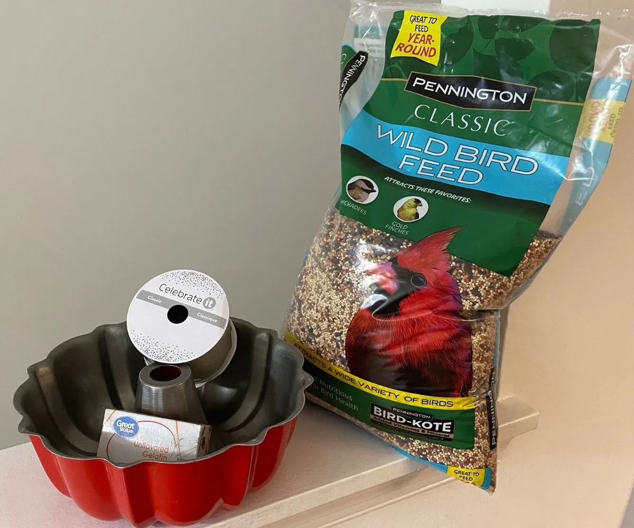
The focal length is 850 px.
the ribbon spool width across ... 3.4 inches
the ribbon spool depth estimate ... 27.5 inches
